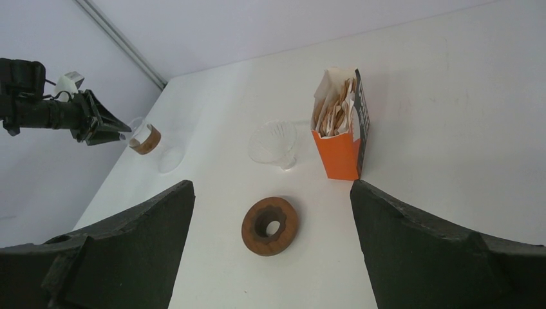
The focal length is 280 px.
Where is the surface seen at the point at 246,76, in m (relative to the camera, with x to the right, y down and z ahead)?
(-0.085, -0.228, 0.808)

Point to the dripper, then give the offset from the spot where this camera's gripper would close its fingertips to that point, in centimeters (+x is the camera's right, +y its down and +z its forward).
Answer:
(270, 226), offset (-0.8, 10.7, 33.1)

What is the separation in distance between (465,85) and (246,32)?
22.16 inches

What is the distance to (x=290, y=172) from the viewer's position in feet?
1.751

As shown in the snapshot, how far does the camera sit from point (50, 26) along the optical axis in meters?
0.765

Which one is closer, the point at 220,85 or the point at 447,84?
the point at 447,84

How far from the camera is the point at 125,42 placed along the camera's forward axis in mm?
931

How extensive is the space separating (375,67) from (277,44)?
12.26 inches

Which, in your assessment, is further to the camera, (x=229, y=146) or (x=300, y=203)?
(x=229, y=146)

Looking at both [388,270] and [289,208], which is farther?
[289,208]

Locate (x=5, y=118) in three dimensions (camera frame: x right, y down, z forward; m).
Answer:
(-0.458, -0.062, 0.467)

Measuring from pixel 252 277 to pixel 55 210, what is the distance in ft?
2.184

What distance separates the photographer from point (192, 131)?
760 mm

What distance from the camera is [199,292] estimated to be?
1.534 feet

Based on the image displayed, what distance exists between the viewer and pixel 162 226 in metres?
0.106

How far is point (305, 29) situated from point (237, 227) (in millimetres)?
534

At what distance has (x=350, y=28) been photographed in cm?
69.2

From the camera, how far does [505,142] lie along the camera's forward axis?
39.3 cm
